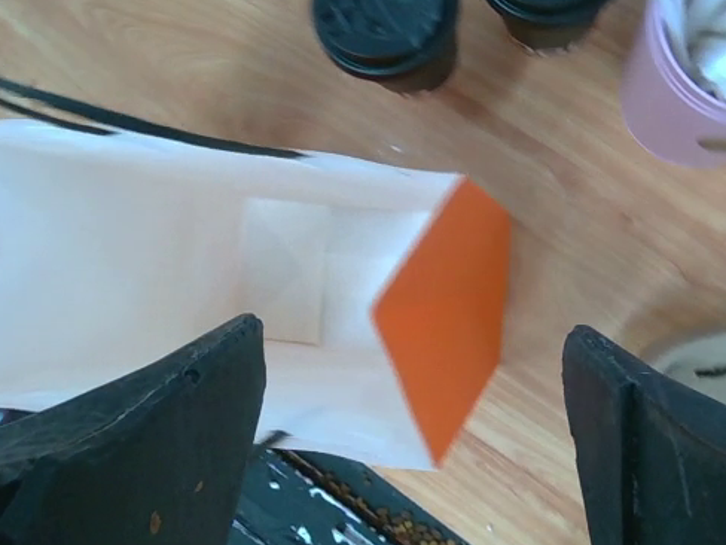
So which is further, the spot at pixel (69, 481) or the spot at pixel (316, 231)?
spot at pixel (316, 231)
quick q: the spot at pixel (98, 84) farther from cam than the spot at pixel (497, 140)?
Yes
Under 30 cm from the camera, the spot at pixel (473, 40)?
No
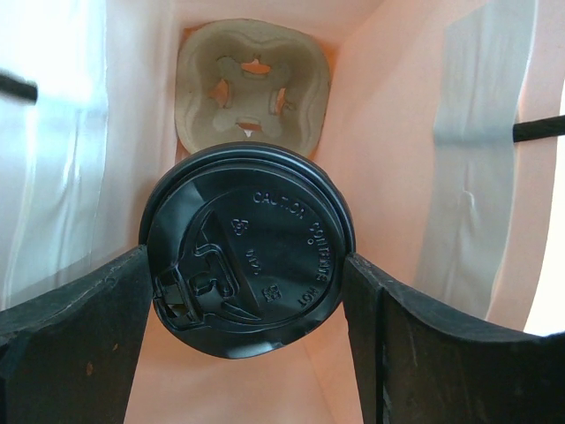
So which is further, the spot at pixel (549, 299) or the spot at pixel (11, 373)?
spot at pixel (549, 299)
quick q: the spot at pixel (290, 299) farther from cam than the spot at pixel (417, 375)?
Yes
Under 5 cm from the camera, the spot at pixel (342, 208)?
No
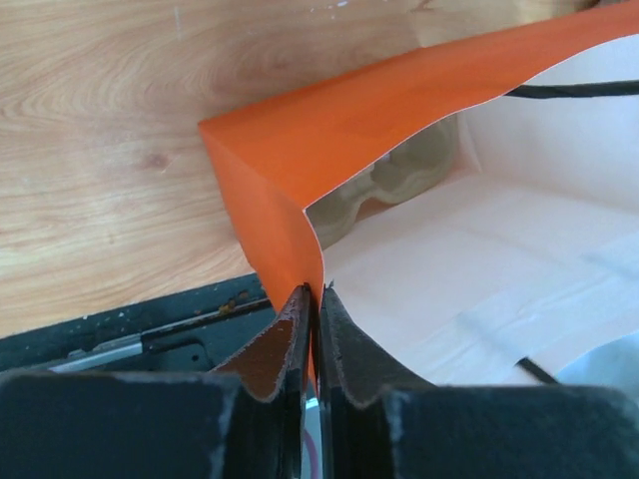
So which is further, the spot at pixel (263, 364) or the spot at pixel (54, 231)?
spot at pixel (54, 231)
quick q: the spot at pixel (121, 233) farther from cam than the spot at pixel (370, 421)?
Yes
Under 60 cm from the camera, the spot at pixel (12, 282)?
Yes
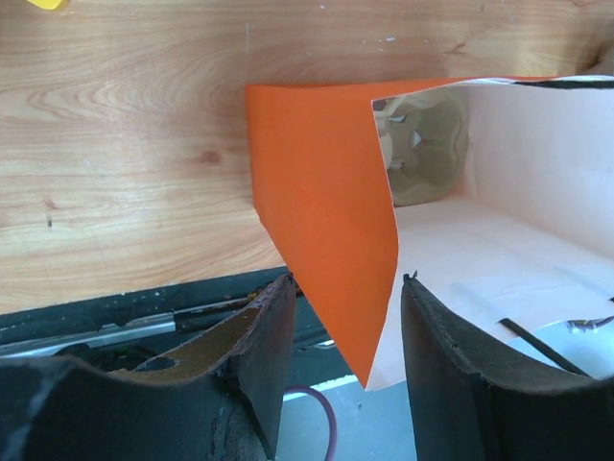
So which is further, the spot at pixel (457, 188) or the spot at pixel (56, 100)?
spot at pixel (457, 188)
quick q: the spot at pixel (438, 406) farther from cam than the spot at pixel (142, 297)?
No
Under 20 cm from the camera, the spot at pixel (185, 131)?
No
